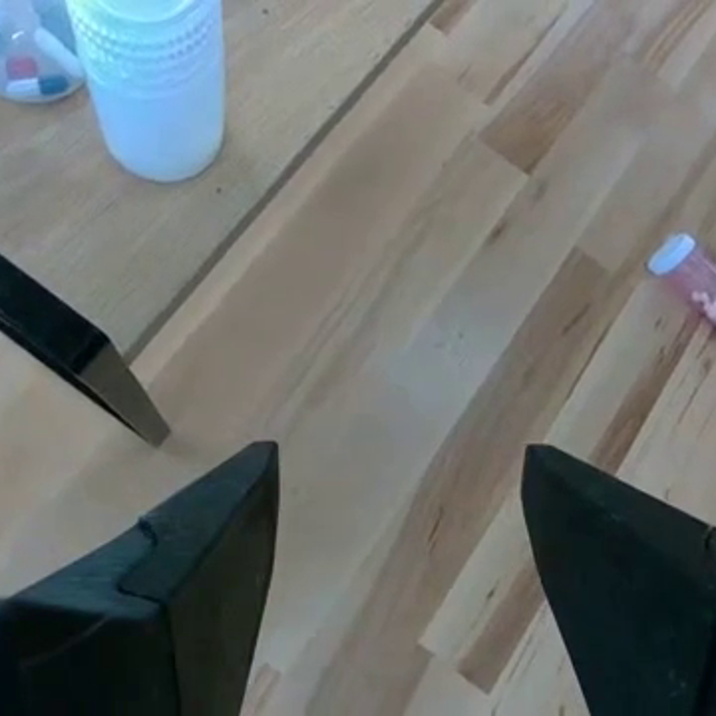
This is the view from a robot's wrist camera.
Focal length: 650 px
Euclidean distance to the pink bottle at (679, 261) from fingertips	32.3 cm
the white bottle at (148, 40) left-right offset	5.2 cm to the left
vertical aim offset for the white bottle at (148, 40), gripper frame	7.3 cm up
